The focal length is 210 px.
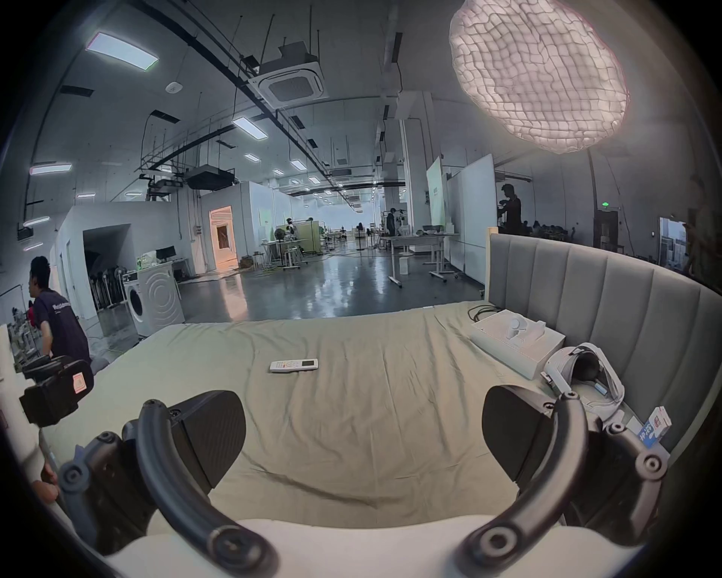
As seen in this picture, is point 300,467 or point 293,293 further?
point 293,293

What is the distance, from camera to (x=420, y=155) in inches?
206.72

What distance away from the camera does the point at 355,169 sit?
6810 millimetres

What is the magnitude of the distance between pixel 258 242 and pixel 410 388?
7129mm

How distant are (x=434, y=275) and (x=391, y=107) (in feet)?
17.340

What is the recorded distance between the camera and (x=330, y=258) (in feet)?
21.152

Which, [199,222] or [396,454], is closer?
[396,454]

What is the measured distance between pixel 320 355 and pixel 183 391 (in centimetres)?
49.9

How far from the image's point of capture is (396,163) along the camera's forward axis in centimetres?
647.5

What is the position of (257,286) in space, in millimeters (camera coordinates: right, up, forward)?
(-2182, 54, 4190)

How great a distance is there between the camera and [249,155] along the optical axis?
5749 millimetres

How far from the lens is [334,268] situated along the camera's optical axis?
16.932 ft

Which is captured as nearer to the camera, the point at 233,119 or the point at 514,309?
the point at 514,309

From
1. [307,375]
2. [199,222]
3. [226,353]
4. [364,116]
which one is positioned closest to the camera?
[307,375]

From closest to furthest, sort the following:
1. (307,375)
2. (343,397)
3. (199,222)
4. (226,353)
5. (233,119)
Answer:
(343,397) → (307,375) → (226,353) → (233,119) → (199,222)

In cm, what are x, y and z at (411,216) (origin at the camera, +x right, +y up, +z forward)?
(143.4, 205.3, 577.7)

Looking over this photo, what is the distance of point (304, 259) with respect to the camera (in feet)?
21.694

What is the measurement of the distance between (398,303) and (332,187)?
5.497 metres

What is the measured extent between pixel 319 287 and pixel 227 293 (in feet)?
6.667

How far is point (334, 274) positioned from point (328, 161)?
190.84 inches

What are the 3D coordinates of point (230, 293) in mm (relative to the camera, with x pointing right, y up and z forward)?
(-2654, -93, 3847)

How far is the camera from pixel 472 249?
10.157 feet

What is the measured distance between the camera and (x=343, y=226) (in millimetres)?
6799
